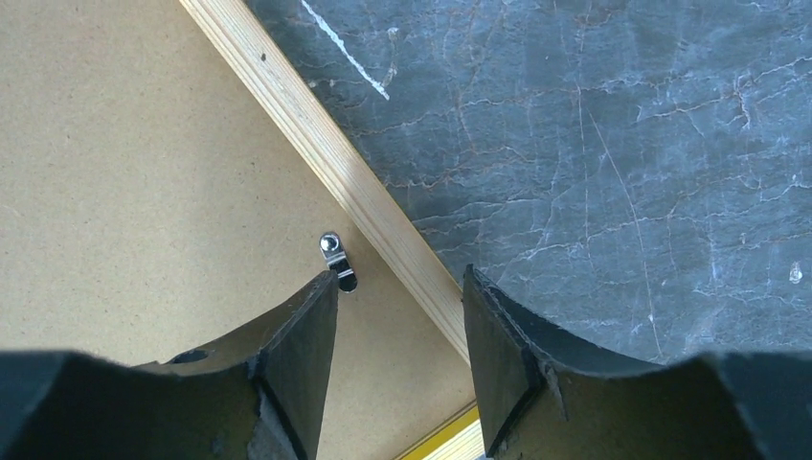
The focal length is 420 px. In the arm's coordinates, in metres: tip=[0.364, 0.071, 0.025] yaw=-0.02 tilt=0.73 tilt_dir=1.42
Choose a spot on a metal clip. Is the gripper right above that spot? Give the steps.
Metal clip: at (330, 246)
Where the gripper would land: (398, 275)
Offset right in the picture ≈ -0.024 m
Offset up in the picture ≈ 0.010 m
Picture right, in the arm's axes = (cos(yaw), sin(yaw)) = (cos(-0.02), sin(-0.02)) = (1.000, -0.020)
Picture up, in the arm's axes = (-sin(yaw), cos(yaw)) = (0.020, 1.000)
Move = offset right × picture right + offset up × picture up = -0.024 × (1.000, -0.020) + 0.010 × (0.020, 1.000) = (-0.024, 0.010) m
New position = tip + move = (0.364, 0.071) + (-0.024, 0.010) = (0.340, 0.081) m
Length of the move = √((-0.024)² + 0.010²) = 0.026 m
Lined up (within 0.02 m)? 0.026 ≥ 0.02, so no
